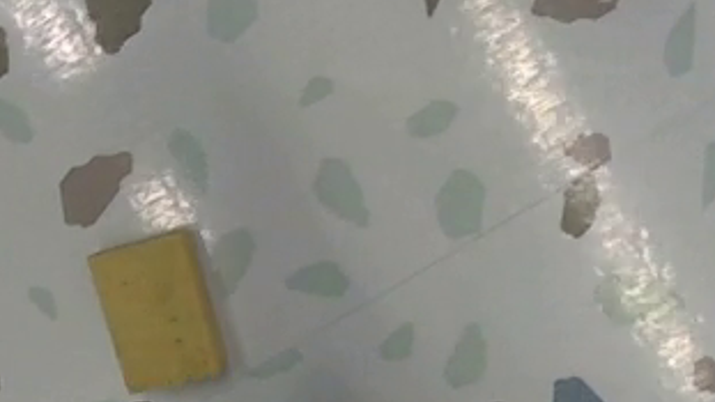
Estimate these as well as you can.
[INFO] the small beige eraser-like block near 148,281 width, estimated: 0.023 m
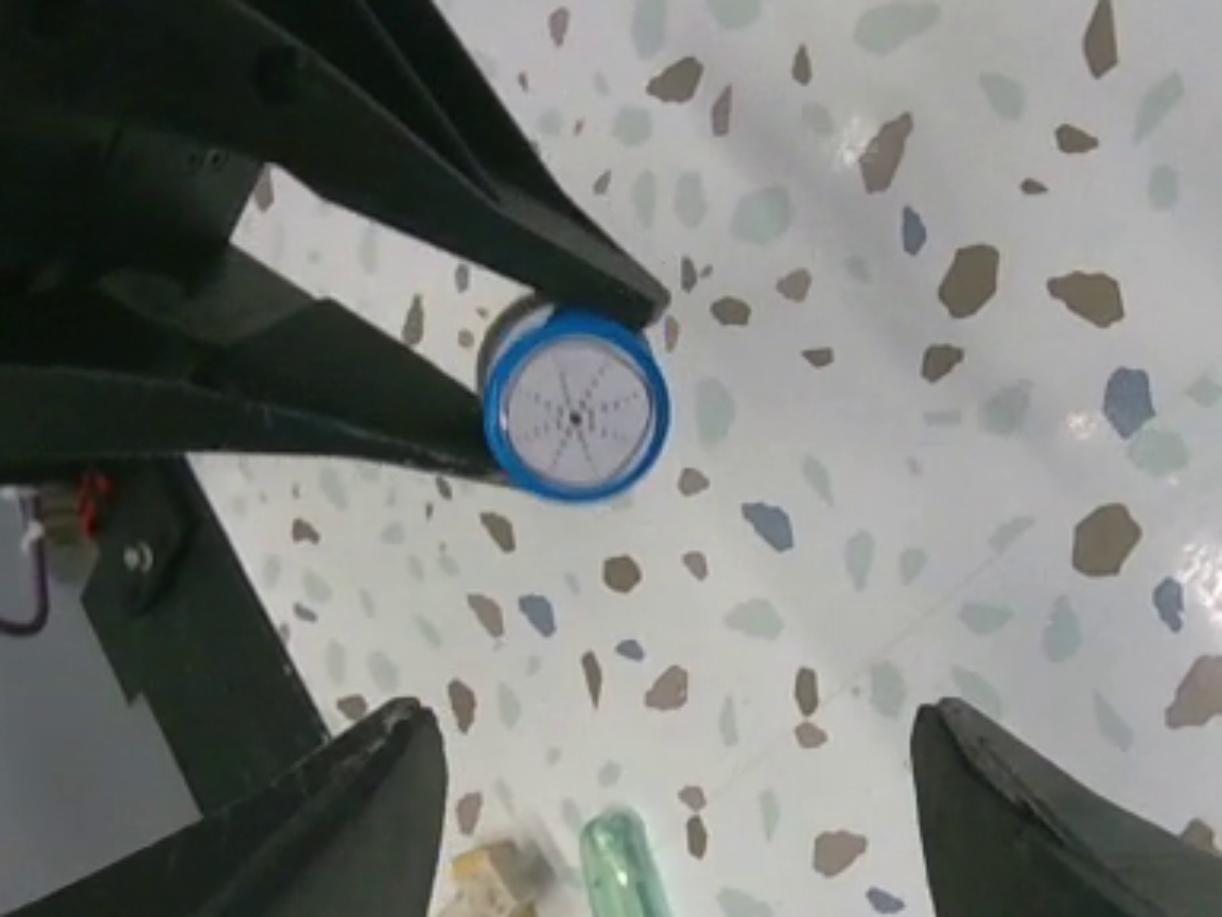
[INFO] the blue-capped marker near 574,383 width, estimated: 0.027 m
